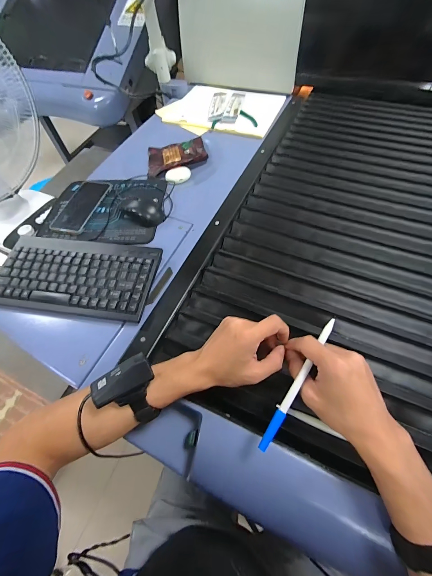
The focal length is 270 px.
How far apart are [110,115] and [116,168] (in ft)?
3.16

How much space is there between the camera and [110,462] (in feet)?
3.67

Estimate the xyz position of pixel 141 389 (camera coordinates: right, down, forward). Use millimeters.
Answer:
(-89, 122, 318)

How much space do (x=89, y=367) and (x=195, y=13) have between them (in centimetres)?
100.8

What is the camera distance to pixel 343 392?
27.6 centimetres

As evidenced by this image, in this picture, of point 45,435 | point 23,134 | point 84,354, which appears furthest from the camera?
point 23,134

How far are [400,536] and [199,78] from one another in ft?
3.83

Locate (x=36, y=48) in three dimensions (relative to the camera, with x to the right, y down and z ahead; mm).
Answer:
(-962, -1283, 1426)

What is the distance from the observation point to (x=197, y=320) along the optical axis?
44.8 centimetres

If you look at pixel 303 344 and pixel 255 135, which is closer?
pixel 303 344

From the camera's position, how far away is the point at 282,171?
65.3 centimetres

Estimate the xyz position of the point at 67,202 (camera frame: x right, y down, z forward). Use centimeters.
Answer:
(-34.2, -19.5, 61.0)

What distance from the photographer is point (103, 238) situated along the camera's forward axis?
54.7 cm

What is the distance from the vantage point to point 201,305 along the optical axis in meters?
0.46

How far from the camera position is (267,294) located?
468 millimetres

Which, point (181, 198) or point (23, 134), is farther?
point (23, 134)

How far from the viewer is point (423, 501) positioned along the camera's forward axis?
0.797 feet

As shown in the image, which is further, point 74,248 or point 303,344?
point 74,248

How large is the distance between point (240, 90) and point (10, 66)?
0.66 metres

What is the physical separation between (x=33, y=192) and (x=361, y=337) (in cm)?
128.2

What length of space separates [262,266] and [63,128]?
2258mm

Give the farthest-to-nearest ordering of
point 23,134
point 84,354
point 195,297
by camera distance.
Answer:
point 23,134, point 195,297, point 84,354

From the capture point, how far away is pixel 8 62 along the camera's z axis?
72.6cm
